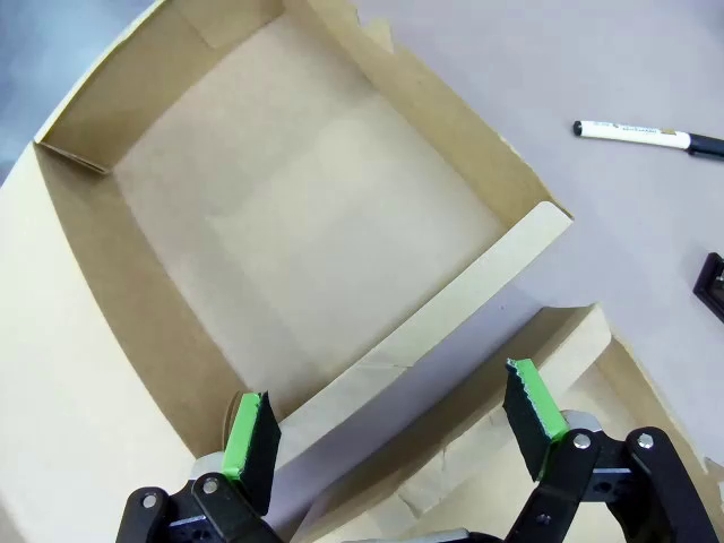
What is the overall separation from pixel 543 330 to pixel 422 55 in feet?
0.628

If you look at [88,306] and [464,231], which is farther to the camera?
[464,231]

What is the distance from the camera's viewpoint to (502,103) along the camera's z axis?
0.782 feet

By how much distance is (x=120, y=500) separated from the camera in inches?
6.40

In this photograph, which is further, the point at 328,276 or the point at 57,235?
the point at 328,276

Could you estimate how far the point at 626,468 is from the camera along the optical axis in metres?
0.079

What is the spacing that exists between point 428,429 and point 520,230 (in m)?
0.108

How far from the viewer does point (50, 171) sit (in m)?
0.189

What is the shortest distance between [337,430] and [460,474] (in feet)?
0.364

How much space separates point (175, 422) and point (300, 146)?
178 mm

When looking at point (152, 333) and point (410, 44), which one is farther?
point (410, 44)

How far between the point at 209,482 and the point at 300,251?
0.173 metres

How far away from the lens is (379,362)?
0.147 meters

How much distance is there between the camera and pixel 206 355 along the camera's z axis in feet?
0.764

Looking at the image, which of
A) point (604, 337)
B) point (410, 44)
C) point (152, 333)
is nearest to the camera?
point (604, 337)

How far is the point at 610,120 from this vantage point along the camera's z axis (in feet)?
0.749

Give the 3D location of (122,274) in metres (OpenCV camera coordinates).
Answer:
(-0.137, -0.002, 0.208)

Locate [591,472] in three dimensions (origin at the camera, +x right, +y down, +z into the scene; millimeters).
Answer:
(53, 45, 77)

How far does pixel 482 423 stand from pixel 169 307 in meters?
0.189

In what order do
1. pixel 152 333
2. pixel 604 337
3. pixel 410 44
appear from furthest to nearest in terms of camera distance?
1. pixel 410 44
2. pixel 152 333
3. pixel 604 337

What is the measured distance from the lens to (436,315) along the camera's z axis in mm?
147

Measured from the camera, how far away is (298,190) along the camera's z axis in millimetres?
249

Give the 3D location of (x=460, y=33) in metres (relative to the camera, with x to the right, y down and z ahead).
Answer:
(0.069, -0.169, 0.244)
